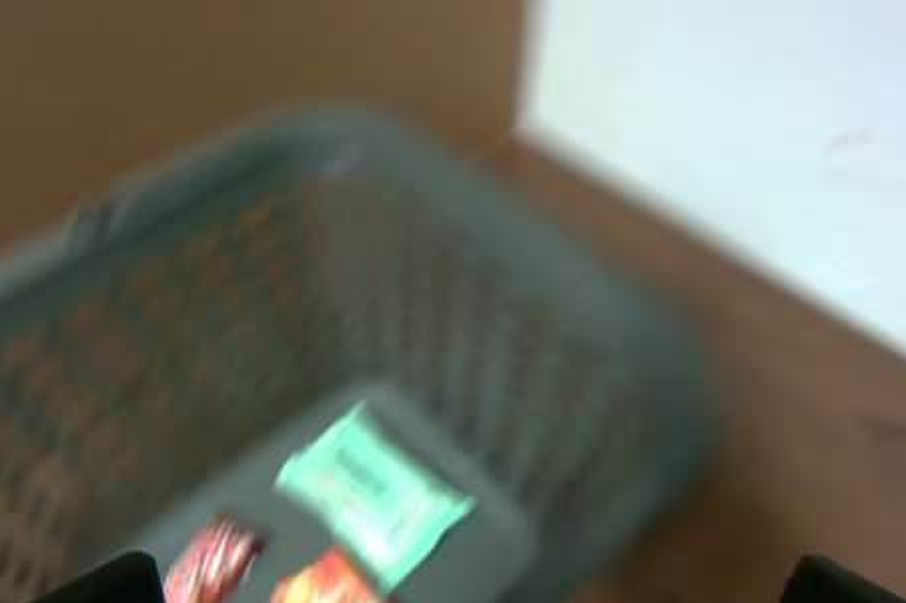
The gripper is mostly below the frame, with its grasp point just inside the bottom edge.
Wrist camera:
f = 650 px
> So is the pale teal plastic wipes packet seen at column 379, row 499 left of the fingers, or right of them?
Left
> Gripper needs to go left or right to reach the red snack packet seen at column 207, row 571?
Left
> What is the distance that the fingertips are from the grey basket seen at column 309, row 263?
37.6 cm
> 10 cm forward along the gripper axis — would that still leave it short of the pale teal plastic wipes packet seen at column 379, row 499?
Yes
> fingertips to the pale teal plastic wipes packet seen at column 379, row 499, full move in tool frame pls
6.6 cm to the left, 23.6 cm down, 32.2 cm forward
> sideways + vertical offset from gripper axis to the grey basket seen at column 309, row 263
10.7 cm to the left, 6.3 cm down
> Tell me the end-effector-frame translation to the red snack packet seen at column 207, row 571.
18.1 cm to the left, 26.0 cm down, 27.0 cm forward
